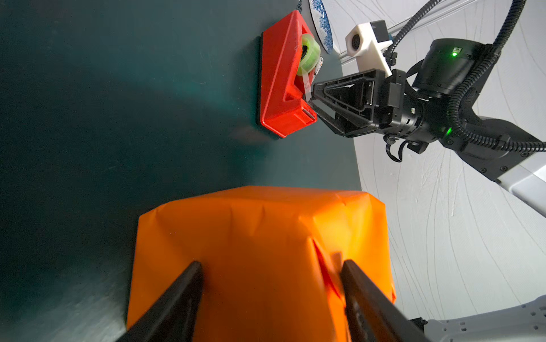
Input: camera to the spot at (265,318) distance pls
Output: 7.9 centimeters
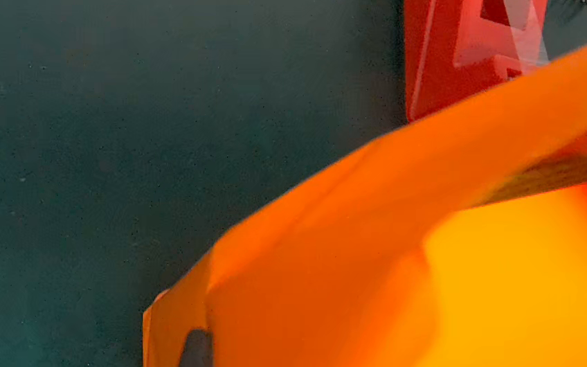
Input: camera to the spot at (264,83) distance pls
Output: 26.9 centimeters
